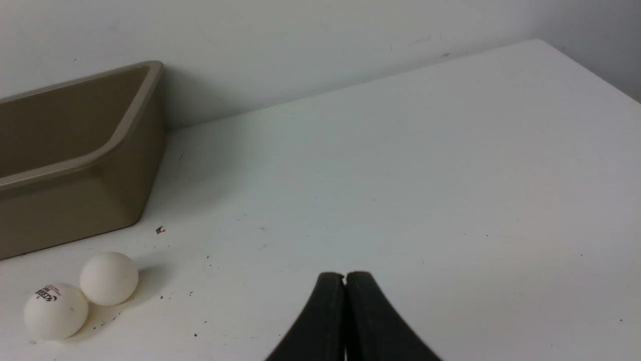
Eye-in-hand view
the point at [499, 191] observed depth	36.2 cm.
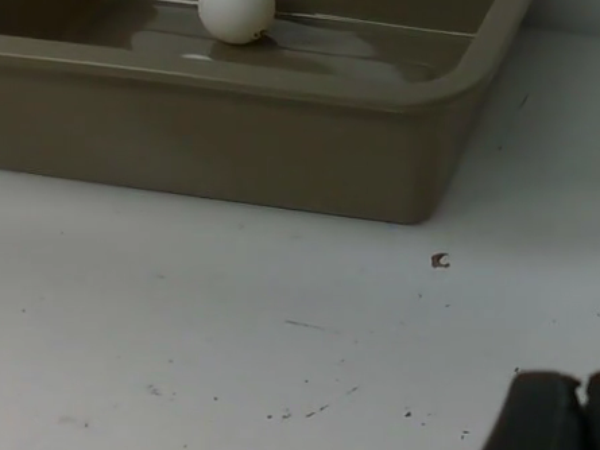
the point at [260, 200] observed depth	56.9 cm.
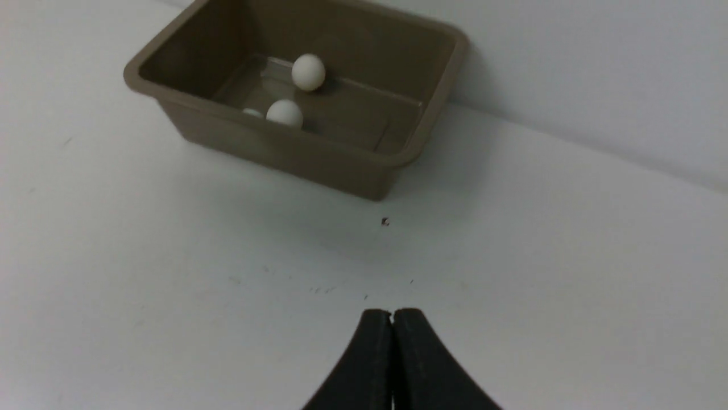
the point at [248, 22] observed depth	64.9 cm.
